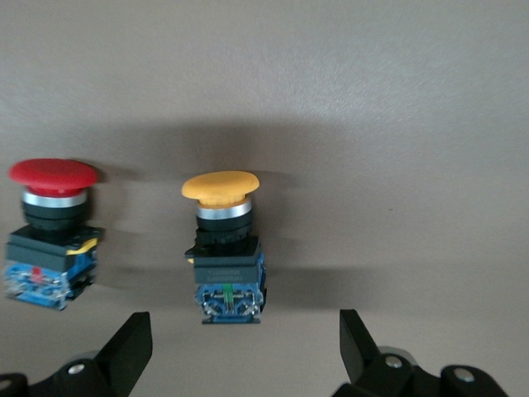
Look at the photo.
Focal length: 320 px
<question>How far does the TCP still need to travel forward to reach the level of the yellow button at (x=223, y=248)?</question>
<answer>~0.009 m</answer>
<question>Horizontally speaking, is the yellow button at (x=223, y=248) right of the tool tip?</question>
<answer>no</answer>
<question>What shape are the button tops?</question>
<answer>Round, mushroom-like</answer>
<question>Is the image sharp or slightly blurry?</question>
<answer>Slightly blurry</answer>
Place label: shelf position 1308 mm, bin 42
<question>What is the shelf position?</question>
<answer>The shelf position is 1308 mm.</answer>
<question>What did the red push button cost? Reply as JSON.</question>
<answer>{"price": null, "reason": "can't tell from the photo"}</answer>
